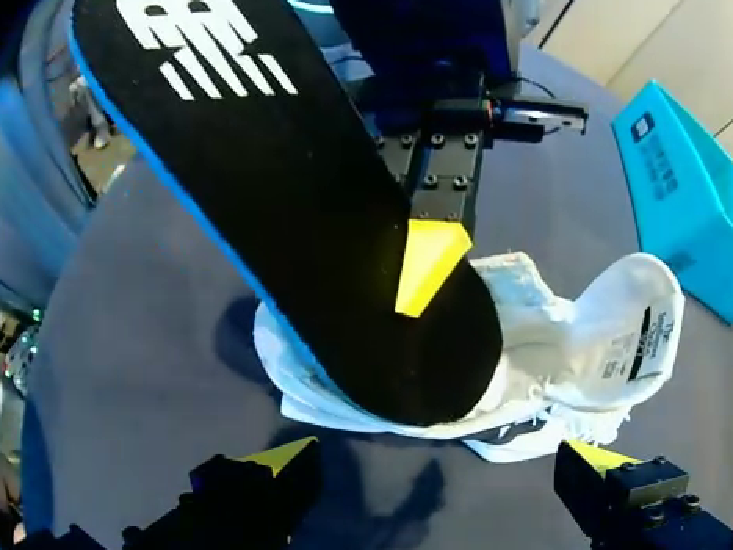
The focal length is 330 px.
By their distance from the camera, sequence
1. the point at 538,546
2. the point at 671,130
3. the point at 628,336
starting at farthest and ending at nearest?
the point at 671,130, the point at 538,546, the point at 628,336

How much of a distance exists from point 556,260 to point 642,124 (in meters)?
0.369

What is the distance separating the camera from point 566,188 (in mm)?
350

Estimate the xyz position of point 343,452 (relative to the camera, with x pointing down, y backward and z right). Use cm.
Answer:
(11.9, -20.4, -2.0)

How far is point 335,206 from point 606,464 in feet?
0.374

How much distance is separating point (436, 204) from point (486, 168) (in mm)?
261

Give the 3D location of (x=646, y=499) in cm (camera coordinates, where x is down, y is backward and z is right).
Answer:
(5.5, -4.6, 6.8)

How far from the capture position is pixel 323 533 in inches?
6.92

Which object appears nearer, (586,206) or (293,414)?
(293,414)

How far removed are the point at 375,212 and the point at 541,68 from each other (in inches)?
26.94

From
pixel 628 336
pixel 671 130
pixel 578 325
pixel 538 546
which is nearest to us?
pixel 628 336

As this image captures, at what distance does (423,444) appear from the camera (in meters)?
0.210

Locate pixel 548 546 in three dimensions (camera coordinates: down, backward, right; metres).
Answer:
(0.223, -0.172, 0.139)

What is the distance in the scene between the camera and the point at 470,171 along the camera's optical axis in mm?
119

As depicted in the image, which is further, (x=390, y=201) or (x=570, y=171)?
(x=570, y=171)

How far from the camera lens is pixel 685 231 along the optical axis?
253 millimetres

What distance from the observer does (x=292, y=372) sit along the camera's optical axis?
14.2 cm

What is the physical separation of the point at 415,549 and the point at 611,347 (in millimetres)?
192

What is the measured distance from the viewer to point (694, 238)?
24.3 centimetres

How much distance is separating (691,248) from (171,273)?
555mm

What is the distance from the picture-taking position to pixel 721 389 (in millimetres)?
250

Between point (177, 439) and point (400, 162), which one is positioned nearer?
point (400, 162)

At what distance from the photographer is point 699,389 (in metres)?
0.247
